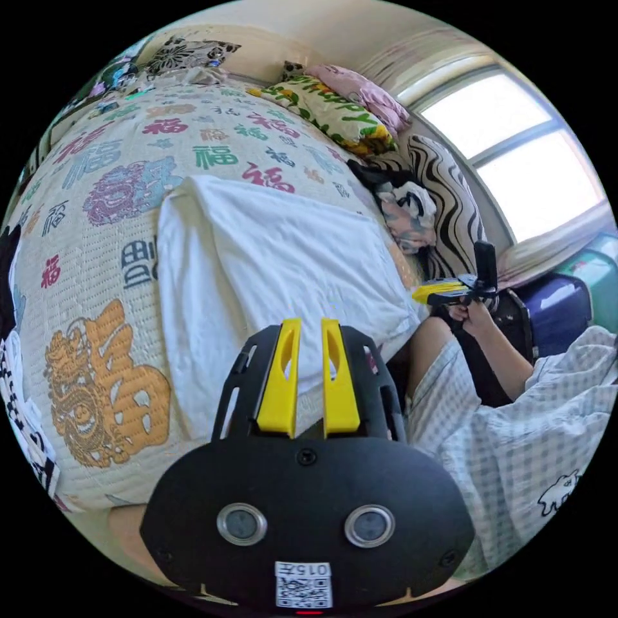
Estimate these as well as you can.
> What's the straight distance from the spot at (432, 237) over to the spot at (442, 394)? Use meters.
approx. 0.572 m
> How much extra distance from the camera does the spot at (414, 364) have compared with the spot at (442, 394)? Use meters.
approx. 0.146 m
> Guess how far the spot at (346, 295) is from the lens. Use meters.
approx. 0.326 m
> What depth does the camera see the spot at (288, 216) at? Use meters.
approx. 0.304 m
> Estimate how far the spot at (295, 176) lies from the spot at (346, 295) in the physical scene. Use meters.
approx. 0.323 m
> how much deeper in the frame is the spot at (392, 162) than the spot at (295, 176)
Use meters.
approx. 0.409 m
> what is distance of the spot at (432, 237) to the camera
Use meters.
approx. 0.581 m
